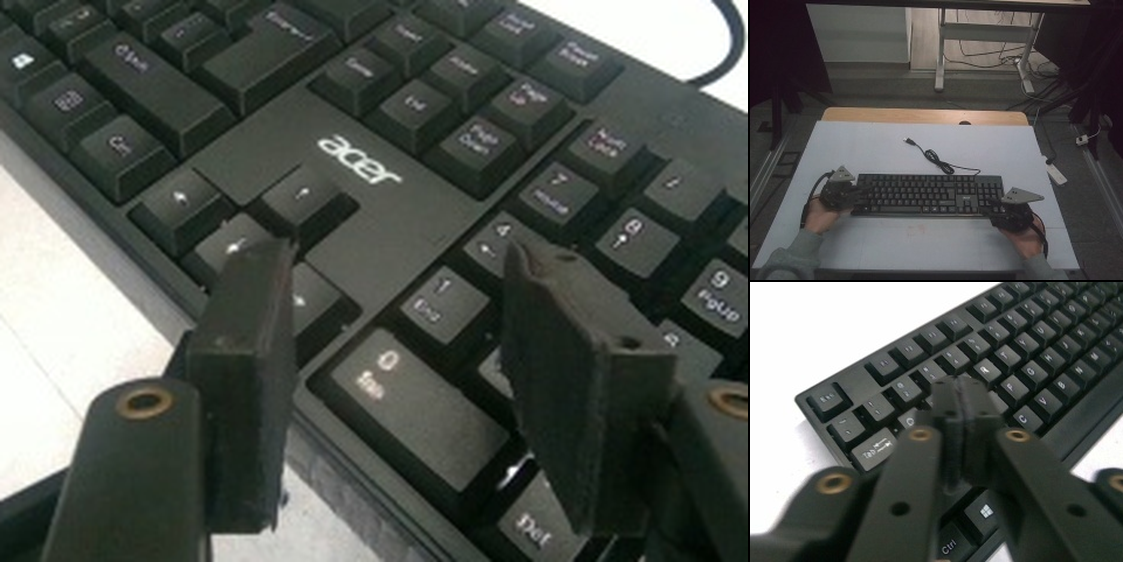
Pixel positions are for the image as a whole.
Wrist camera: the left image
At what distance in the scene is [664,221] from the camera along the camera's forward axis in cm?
14.3

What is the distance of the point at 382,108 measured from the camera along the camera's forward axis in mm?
159

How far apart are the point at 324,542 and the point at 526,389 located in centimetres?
5.6

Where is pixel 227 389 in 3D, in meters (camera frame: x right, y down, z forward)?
(-0.016, 0.012, 0.071)

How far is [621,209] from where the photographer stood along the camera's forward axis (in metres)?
0.145

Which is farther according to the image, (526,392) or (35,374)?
(35,374)

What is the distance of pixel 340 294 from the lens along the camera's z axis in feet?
0.436

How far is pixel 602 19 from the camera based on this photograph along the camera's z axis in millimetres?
214

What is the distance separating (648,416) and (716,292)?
7.1 centimetres

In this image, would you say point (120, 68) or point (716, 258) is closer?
point (716, 258)

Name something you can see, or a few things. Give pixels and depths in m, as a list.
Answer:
- keyboard (336,120): 0.163 m

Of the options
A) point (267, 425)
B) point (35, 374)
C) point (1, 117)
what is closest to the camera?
point (267, 425)

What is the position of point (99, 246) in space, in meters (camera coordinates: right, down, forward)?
(-0.065, -0.008, 0.154)

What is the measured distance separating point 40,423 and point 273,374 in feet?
0.275

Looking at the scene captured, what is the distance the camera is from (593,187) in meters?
0.146

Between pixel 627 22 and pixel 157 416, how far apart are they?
204 mm

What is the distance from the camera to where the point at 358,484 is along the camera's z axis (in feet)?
0.389

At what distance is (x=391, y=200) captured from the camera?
14.9 cm
